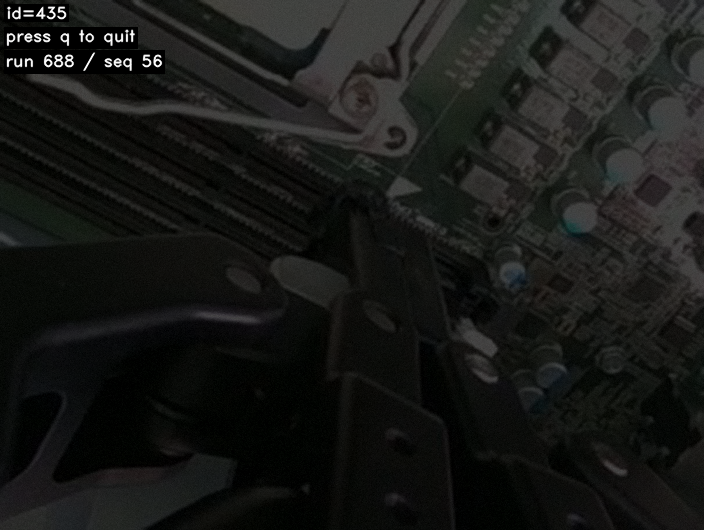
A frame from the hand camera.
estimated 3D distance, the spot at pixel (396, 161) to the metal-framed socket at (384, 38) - 31 millimetres
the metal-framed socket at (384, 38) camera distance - 193 millimetres
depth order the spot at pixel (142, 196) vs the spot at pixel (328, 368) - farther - The spot at pixel (142, 196)
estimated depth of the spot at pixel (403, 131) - 211 millimetres
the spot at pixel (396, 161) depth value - 214 millimetres
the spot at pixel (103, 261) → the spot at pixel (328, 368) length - 28 millimetres
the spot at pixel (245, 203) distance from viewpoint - 215 millimetres
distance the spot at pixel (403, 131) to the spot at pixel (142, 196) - 61 millimetres
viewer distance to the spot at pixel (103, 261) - 103 millimetres
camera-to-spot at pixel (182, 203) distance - 213 millimetres
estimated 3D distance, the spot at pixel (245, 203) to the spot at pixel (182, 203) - 15 millimetres
